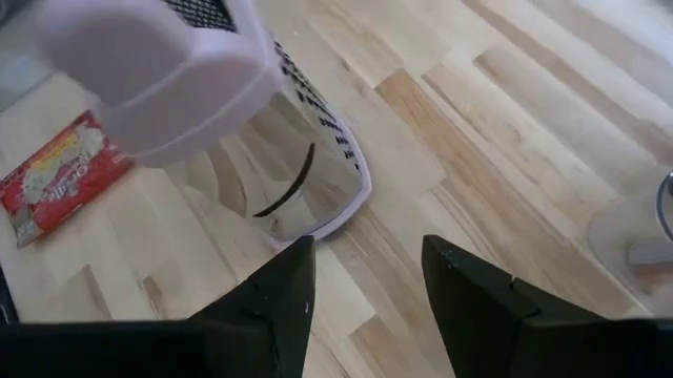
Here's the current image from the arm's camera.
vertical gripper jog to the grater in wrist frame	Up 4.4 cm
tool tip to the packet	42.8 cm
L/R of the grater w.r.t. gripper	Left
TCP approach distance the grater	4.2 cm
